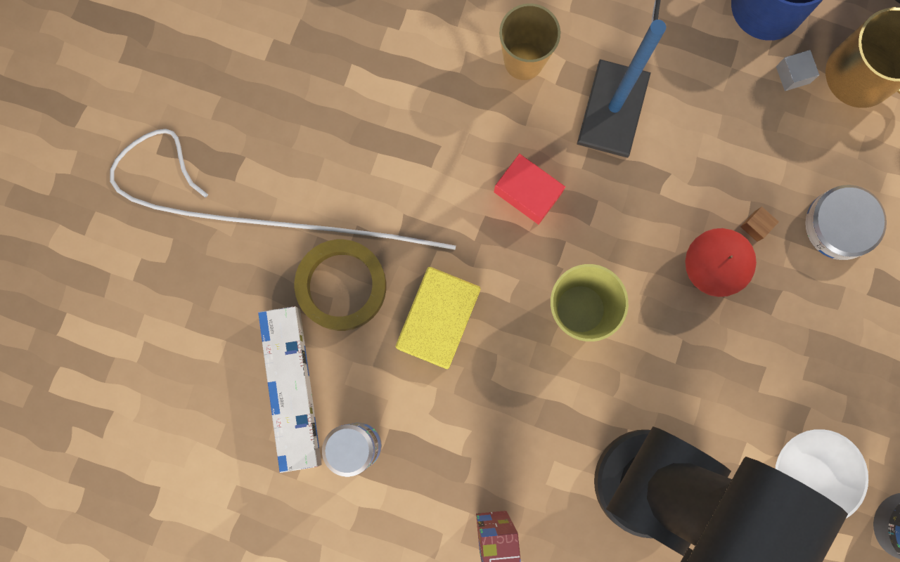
[request] distance camera the cup at (528,39)
[reply] 1205 mm.
[request] Is the separation between the cube at (797,70) and the camera under 2900 mm? True or false?
[reply] True.
[request] Find the distance between the box at (290,389) and the camera.
[reply] 1129 mm.
[request] From the camera, how far is the spot at (230,489)?
[reply] 1153 mm.
[request] Estimate the distance that separates the cup at (528,39) and the cube at (797,70).
[reply] 320 mm.
[request] If you stretched a string from the spot at (276,342) straight to the spot at (555,306), how long would it be?
[reply] 319 mm.
[request] Estimate how far from the lens the sponge at (438,317) is.
[reply] 1151 mm.
[request] Estimate the camera's range to the spot at (844,529).
[reply] 1146 mm.
